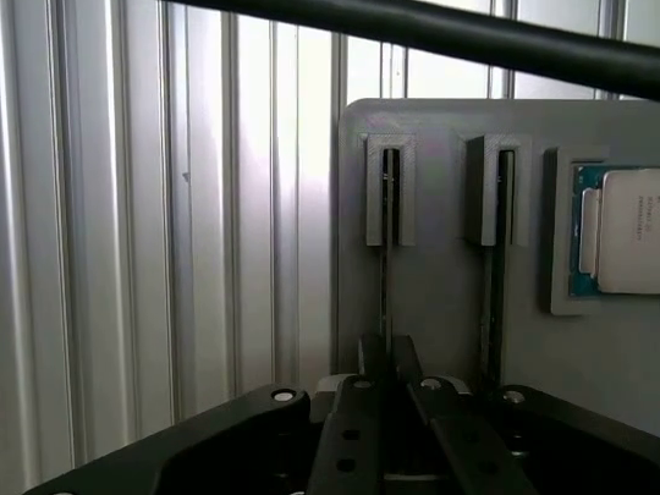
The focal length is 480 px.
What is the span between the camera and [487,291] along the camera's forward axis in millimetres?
168

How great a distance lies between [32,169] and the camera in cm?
18.3

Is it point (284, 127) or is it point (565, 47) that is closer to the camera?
point (565, 47)

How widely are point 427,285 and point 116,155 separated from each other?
0.125 meters

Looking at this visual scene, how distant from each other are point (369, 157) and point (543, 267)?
7.7cm

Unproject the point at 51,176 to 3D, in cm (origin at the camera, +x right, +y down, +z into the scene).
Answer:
(-10.5, -2.7, 18.3)

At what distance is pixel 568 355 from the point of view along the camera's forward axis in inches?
6.97

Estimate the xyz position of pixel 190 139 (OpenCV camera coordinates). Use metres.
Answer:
(-0.052, -0.040, 0.180)

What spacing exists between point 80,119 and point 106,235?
0.044m

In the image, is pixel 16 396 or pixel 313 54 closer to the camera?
pixel 313 54

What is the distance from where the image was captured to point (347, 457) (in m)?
0.085

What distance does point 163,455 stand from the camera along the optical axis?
0.088 m

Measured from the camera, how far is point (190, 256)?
0.185 meters

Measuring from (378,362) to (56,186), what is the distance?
0.452 ft

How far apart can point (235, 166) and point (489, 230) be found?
94mm

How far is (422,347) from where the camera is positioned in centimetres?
17.9

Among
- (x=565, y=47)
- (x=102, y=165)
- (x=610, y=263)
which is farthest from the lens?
(x=102, y=165)

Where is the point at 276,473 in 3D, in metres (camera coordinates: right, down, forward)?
(-0.012, 0.051, 0.109)

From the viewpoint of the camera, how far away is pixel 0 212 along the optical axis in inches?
7.31

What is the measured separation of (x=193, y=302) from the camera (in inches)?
7.37

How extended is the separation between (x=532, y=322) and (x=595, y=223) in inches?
1.68

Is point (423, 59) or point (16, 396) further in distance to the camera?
point (16, 396)

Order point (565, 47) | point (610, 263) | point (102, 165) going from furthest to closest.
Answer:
point (102, 165) > point (610, 263) > point (565, 47)
